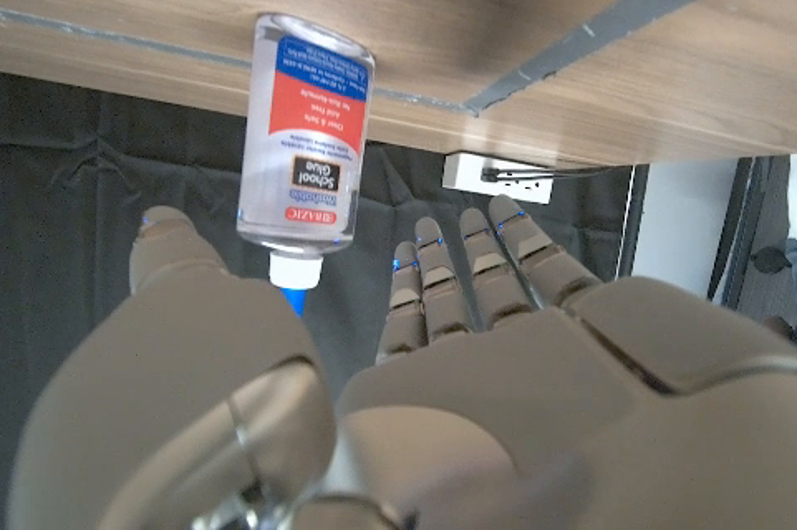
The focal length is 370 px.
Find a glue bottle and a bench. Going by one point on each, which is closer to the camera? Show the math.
Glue bottle: at (305, 143), depth ≈ 17.5 cm
Bench: at (572, 33), depth ≈ 14.2 cm
Compare the depths: 14.2 < 17.5
Closer: bench
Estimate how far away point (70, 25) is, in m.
0.23
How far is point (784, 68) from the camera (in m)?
0.14
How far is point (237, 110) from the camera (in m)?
0.45
